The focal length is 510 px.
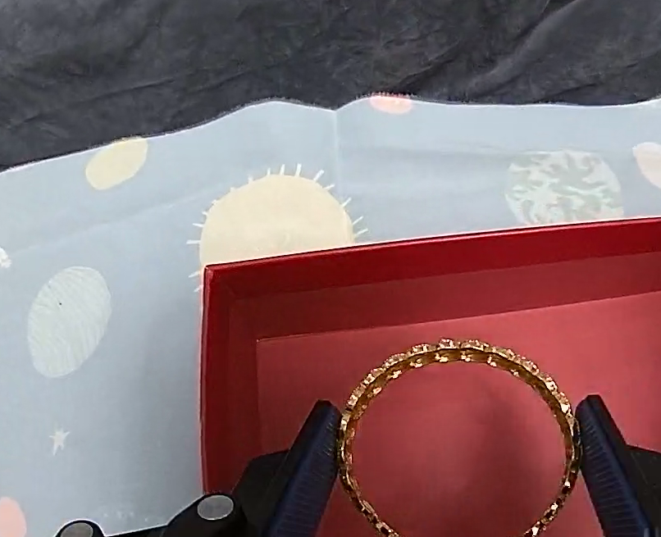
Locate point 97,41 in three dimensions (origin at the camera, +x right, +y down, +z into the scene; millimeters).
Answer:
(-315, -281, 554)

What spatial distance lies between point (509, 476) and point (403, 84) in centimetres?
60.5

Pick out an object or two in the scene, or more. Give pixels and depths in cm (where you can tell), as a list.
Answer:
- open red box (520, 254): 13.7 cm
- gold open bangle (453, 354)
- light blue planet-print cloth (2, 316)

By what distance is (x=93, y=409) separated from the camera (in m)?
0.169

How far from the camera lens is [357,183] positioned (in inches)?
7.88

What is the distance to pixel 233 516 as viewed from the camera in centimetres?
7.8

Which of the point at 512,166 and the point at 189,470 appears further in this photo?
the point at 512,166

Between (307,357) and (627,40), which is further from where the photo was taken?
(627,40)

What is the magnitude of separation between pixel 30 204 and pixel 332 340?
0.175m

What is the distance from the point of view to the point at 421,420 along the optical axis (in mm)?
151

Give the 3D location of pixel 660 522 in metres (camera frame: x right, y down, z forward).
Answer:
(0.051, 0.042, 0.061)

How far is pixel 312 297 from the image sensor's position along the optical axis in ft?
0.492

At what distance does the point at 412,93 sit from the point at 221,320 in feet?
1.999

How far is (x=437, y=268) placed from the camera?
0.140 m

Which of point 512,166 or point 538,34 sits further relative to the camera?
point 538,34

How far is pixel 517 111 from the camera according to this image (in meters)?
0.209

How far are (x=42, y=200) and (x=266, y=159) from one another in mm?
122

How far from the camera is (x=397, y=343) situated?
0.540 ft
